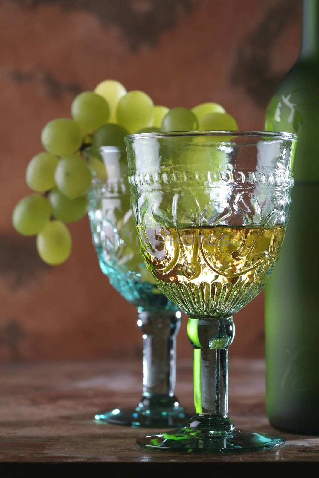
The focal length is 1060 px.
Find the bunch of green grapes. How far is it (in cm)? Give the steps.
Location: (79, 169)
Edge pixels: (14, 225), (211, 102)
Size in the image = √((211 - 14)² + (225 - 102)²) = 232 px
Physical size ≈ 14.3 cm
Depth = focal length · physical size / size in the image = 1060 · 14.3 / 232 = 65.3 cm
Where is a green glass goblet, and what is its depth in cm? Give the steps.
Location: (211, 253)
Edge pixels: (211, 133), (211, 451)
Size in the image = 451 - 133 = 318 px
Physical size ≈ 15.7 cm
Depth = focal length · physical size / size in the image = 1060 · 15.7 / 318 = 52.3 cm
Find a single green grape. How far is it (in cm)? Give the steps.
Location: (54, 243)
Edge pixels: (52, 265), (56, 221)
Size in the image = √((56 - 52)² + (265 - 221)²) = 44 px
Physical size ≈ 2.9 cm
Depth = focal length · physical size / size in the image = 1060 · 2.9 / 44 = 69.9 cm
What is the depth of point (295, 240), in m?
0.575
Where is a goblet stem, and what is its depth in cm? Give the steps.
Location: (211, 371)
Edge pixels: (210, 319), (211, 430)
Size in the image = √((211 - 210)² + (430 - 319)²) = 111 px
Physical size ≈ 5.5 cm
Depth = focal length · physical size / size in the image = 1060 · 5.5 / 111 = 52.5 cm
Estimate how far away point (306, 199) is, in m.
0.572
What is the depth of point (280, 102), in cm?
58.9
